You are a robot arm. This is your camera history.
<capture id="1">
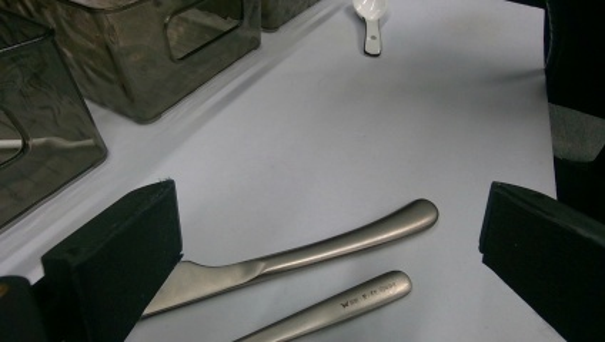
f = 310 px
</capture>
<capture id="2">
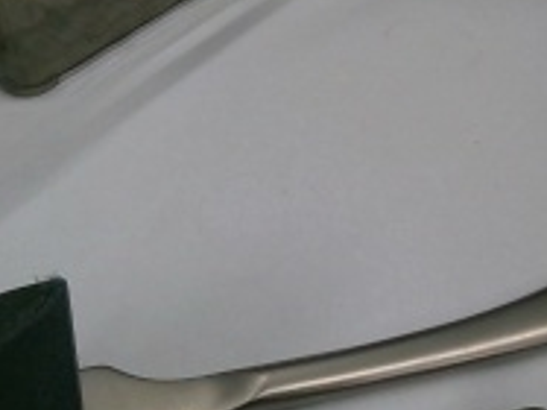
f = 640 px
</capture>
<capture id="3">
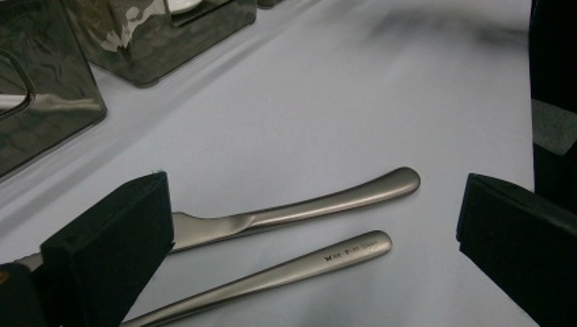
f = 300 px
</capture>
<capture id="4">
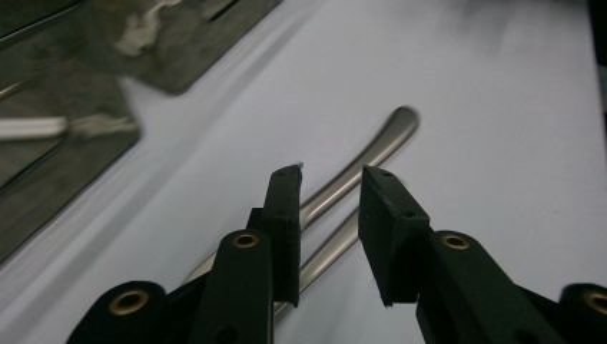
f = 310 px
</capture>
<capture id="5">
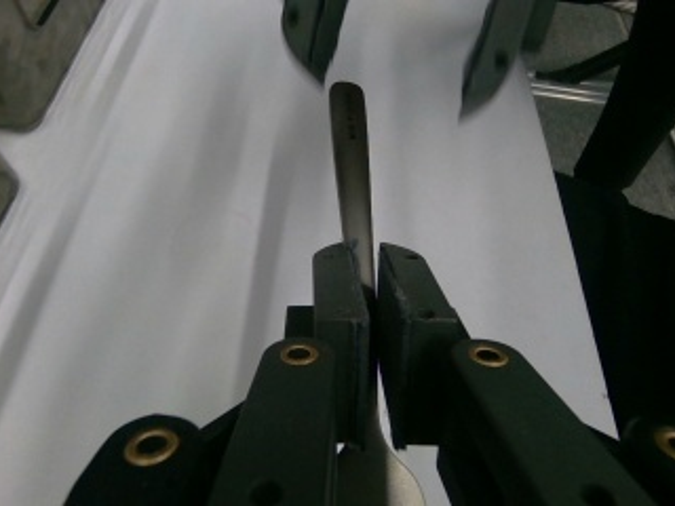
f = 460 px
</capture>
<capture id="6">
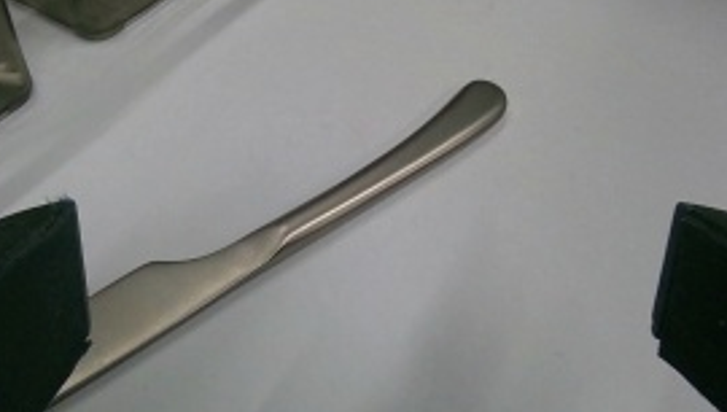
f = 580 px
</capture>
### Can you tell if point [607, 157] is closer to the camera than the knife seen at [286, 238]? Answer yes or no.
No

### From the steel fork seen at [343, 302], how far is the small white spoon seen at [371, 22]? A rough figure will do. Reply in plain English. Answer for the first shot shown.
The small white spoon seen at [371, 22] lies at a distance from the steel fork seen at [343, 302] of about 0.31 m.

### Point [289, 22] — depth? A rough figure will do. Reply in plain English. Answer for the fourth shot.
The z-distance from the camera to point [289, 22] is 0.25 m.

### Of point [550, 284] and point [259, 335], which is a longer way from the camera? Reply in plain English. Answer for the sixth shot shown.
Of point [550, 284] and point [259, 335], the camera is farther from point [550, 284].

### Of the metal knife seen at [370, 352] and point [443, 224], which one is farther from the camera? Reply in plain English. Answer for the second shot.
As for point [443, 224] and the metal knife seen at [370, 352], the farther away is point [443, 224].

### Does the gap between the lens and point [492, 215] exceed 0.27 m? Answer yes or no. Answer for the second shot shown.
No

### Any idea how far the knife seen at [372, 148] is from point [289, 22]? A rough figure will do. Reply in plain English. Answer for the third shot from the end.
Going straight from the knife seen at [372, 148] to point [289, 22] covers 0.14 m.

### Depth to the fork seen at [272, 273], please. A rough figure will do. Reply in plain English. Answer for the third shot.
The estimated depth of the fork seen at [272, 273] from the camera is 0.13 m.

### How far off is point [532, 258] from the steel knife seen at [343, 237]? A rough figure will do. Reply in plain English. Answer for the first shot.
distance from the steel knife seen at [343, 237] to point [532, 258] is roughly 0.10 m

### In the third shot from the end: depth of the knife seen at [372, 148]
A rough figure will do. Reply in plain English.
The image puts the knife seen at [372, 148] at a depth of 0.18 m.

